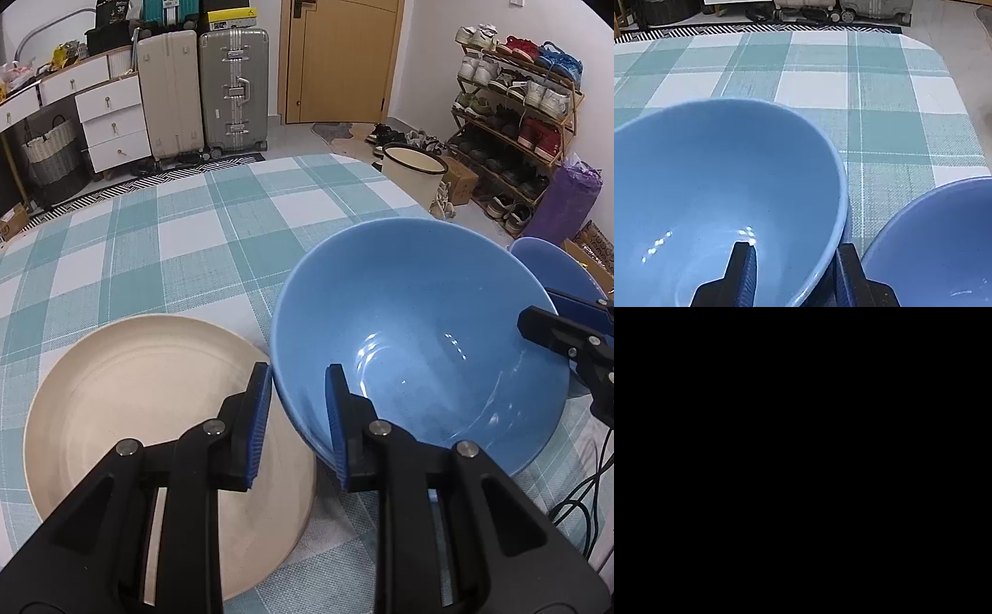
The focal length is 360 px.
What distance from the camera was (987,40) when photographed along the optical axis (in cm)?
171.0

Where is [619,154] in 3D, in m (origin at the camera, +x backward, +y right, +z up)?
(-0.210, -0.118, 0.000)

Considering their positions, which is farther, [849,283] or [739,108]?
[739,108]

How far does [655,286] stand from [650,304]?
0.041 ft

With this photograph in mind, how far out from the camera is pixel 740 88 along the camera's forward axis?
448 millimetres

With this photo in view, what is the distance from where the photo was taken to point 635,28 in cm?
200.1

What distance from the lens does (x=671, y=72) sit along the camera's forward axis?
48.1 cm

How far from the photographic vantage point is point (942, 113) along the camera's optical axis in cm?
40.1

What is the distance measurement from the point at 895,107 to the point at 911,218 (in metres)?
0.252

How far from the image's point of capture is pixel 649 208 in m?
0.210

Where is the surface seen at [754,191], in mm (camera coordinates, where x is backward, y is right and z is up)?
(-220, -30, -23)

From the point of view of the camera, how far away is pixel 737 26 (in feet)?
6.074

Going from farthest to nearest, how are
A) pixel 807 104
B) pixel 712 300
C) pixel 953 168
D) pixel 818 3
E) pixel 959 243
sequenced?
pixel 818 3
pixel 807 104
pixel 953 168
pixel 959 243
pixel 712 300

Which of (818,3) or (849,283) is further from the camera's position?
(818,3)

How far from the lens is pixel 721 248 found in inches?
8.29

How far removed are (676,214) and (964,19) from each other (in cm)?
216.6

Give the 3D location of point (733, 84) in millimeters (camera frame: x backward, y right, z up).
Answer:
(-455, -90, 89)

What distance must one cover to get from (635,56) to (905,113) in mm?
424

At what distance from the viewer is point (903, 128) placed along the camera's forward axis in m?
0.386

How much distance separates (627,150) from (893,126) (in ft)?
0.903

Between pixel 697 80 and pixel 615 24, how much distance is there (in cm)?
192.0

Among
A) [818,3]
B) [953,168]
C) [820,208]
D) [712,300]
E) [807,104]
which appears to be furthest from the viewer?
[818,3]
